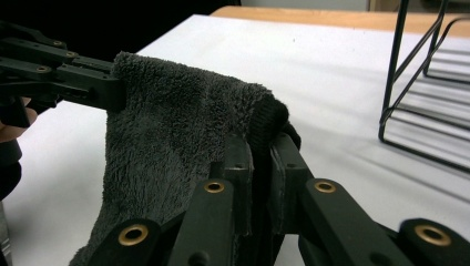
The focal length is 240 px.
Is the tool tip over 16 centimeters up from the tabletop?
no
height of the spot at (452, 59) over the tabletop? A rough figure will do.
It's 0 centimeters up.
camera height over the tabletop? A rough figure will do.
The camera is at 19 centimeters.
